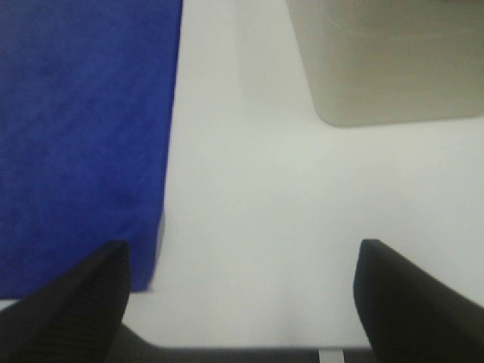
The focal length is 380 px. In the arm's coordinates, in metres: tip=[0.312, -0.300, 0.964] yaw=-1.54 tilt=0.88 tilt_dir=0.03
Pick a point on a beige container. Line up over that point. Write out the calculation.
Beige container: at (386, 60)
Where the gripper would land: (236, 340)
Error right in the image ≈ 0.139 m
Error up in the image ≈ 0.228 m
Image right, in the arm's axes = (cos(yaw), sin(yaw)) = (cos(-1.54), sin(-1.54)) = (0.031, -1.000)
Image up, in the arm's axes = (-sin(yaw), cos(yaw)) = (1.000, 0.031)
Move = error right × image right + error up × image up = 0.139 × (0.031, -1.000) + 0.228 × (1.000, 0.031) = (0.232, -0.132) m
New position = tip + move = (0.312, -0.300) + (0.232, -0.132) = (0.544, -0.432) m
Distance to move = √(0.232² + (-0.132)²) = 0.267 m
Lined up before moving (within 0.02 m)? 0.267 ≥ 0.02, so no
